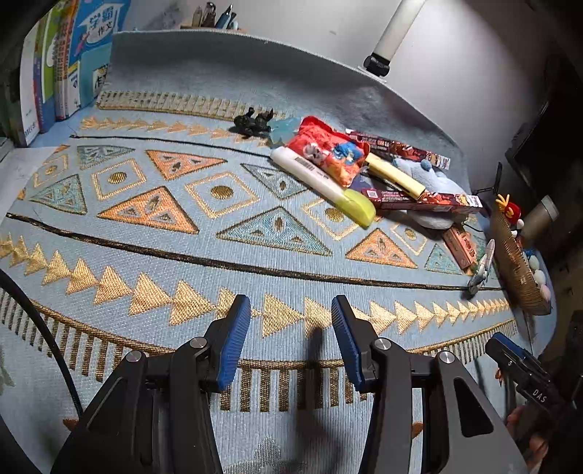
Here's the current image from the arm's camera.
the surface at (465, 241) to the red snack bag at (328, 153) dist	8 in
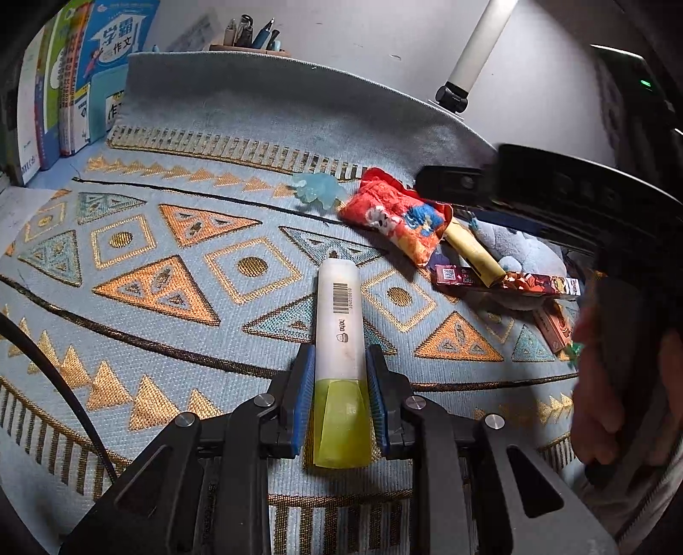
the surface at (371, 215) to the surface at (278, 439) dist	7 in
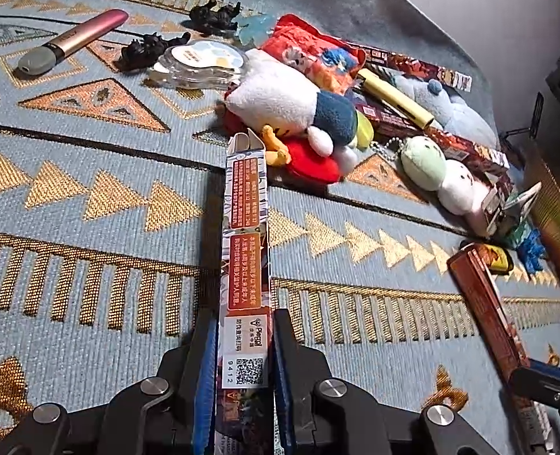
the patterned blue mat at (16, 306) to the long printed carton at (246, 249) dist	3 in
